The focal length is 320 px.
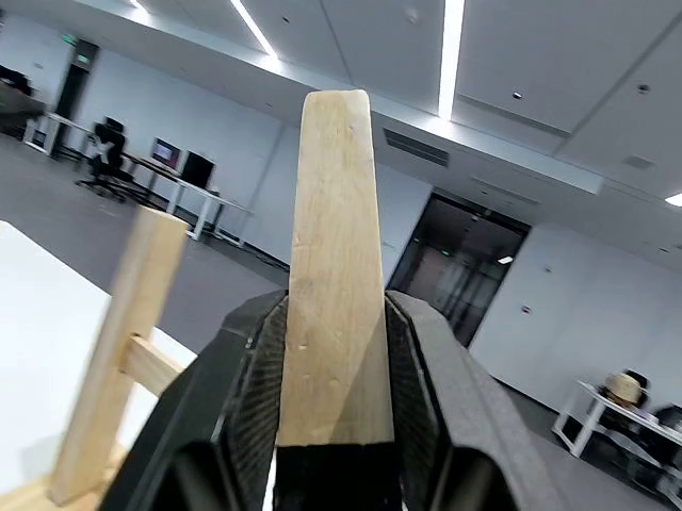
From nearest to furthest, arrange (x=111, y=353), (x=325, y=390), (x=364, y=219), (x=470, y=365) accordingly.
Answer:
(x=470, y=365)
(x=325, y=390)
(x=364, y=219)
(x=111, y=353)

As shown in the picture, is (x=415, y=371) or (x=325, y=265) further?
(x=325, y=265)

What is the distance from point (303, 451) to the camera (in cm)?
7.7

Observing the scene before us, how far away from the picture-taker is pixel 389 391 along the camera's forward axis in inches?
3.20

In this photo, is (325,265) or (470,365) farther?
(325,265)

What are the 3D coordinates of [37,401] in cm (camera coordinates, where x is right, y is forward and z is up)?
(-29.1, 30.8, -12.2)

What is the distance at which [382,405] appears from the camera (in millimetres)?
80

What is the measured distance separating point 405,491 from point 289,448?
2.8 centimetres

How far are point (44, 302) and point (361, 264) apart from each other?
1.874 feet

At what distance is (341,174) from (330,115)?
28mm

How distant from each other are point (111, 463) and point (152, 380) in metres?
0.110

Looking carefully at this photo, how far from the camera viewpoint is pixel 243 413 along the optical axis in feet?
0.190

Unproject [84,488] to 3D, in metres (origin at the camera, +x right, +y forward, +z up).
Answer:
(-0.188, 0.236, -0.158)

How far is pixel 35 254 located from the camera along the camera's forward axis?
58.9cm

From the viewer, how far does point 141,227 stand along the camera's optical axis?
0.738ft

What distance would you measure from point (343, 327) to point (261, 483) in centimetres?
4.0

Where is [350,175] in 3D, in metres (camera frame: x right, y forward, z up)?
(0.004, 0.113, 0.035)

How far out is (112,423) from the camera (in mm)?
246

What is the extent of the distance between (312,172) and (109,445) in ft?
0.896

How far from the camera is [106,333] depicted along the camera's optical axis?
23.3 centimetres

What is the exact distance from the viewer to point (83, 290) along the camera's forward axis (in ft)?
1.800

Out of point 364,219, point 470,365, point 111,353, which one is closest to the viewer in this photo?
point 470,365

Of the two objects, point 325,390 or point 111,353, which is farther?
point 111,353
